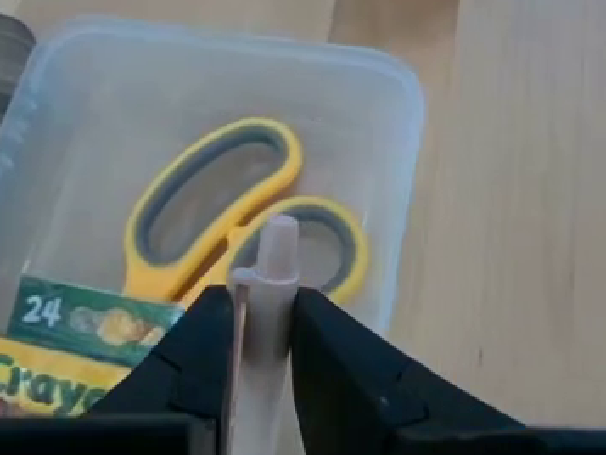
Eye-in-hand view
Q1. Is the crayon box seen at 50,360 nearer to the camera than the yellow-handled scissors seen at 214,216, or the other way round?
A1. The crayon box

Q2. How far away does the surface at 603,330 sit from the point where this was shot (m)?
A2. Roughly 0.186 m

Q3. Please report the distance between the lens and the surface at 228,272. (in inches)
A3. Roughly 7.0 in

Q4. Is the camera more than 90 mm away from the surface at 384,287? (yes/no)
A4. Yes

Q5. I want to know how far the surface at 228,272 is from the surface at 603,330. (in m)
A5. Roughly 0.118 m

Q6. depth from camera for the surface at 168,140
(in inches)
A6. Roughly 7.9 in

